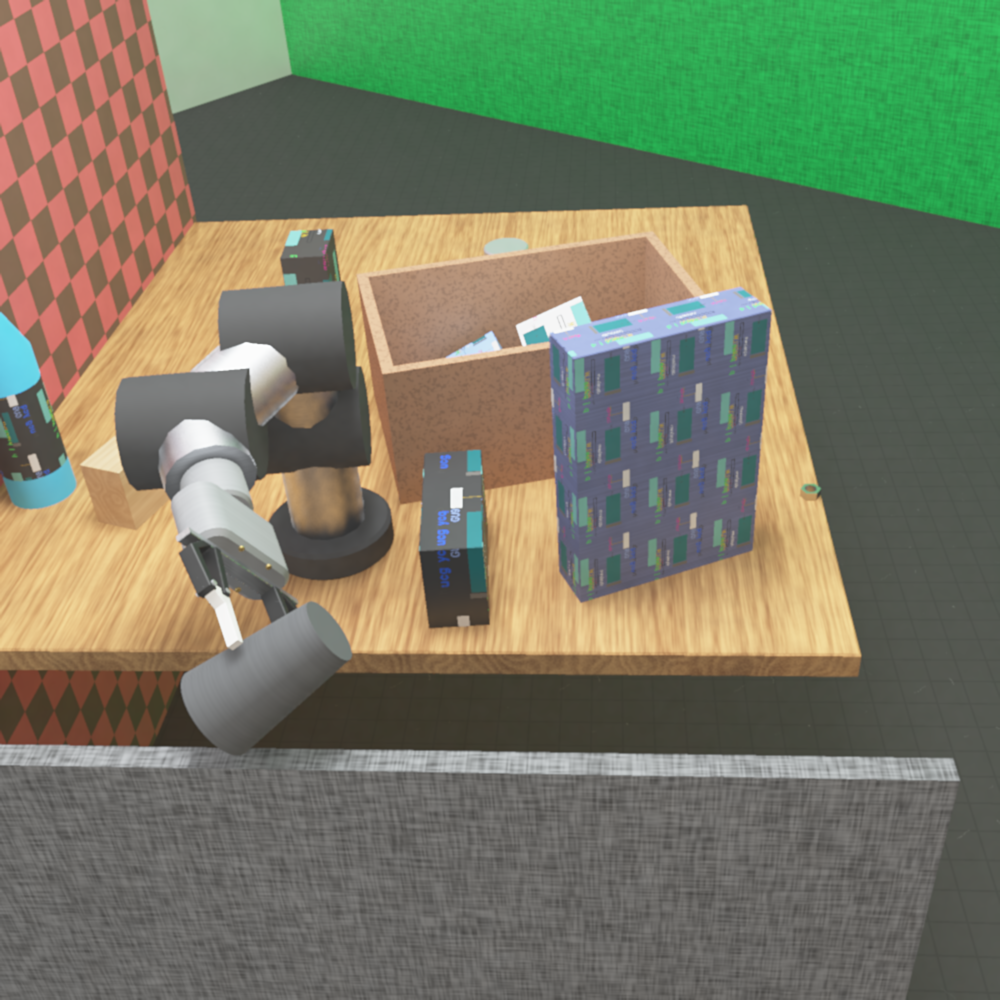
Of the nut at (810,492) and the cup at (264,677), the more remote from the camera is the nut.
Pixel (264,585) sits 94 centimetres from the camera.
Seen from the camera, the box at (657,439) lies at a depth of 108 centimetres.
